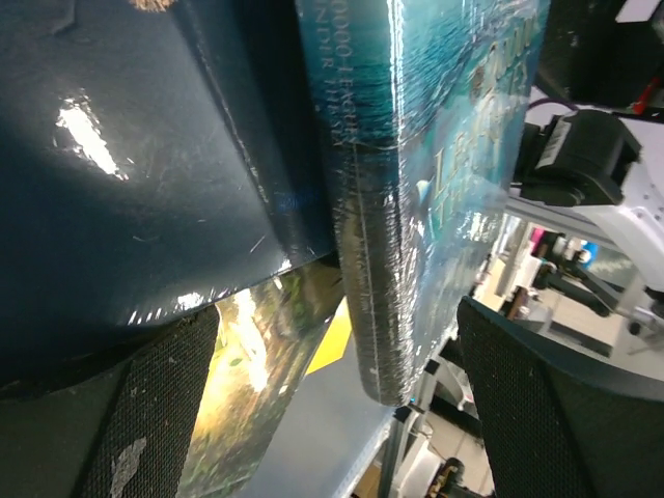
Input: Estimate the depth separation of the spot at pixel [352, 203] relative to the spot at pixel [106, 372]. In cm, please. Digits only.
Output: 4.0
Input: Estimate the real-world distance between the spot at pixel [304, 324] and the spot at pixel [430, 49]. In cm, please. Digits only.
Output: 13.6
Input: Determine whether the spot at pixel [485, 181] or the spot at pixel [358, 127] is closer to the camera.
Output: spot at pixel [358, 127]
Input: Does the camera see the spot at pixel [430, 49] from a shorter distance than the spot at pixel [304, 324]?
Output: Yep
Input: Compute the depth of the spot at pixel [87, 283] in camera coordinates. In cm, please. Digits only.
Output: 8.9
